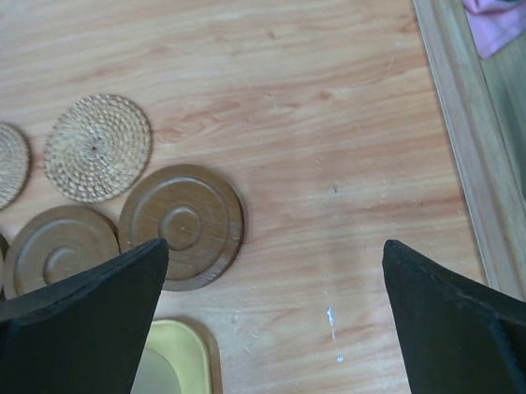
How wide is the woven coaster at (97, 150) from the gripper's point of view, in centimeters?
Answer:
About 11 centimeters.
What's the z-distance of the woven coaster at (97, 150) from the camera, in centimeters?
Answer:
Close to 34 centimeters.
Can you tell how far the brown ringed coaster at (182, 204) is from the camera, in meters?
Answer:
That's 0.32 meters.
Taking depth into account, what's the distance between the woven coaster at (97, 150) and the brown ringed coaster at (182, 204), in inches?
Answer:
roughly 4 inches
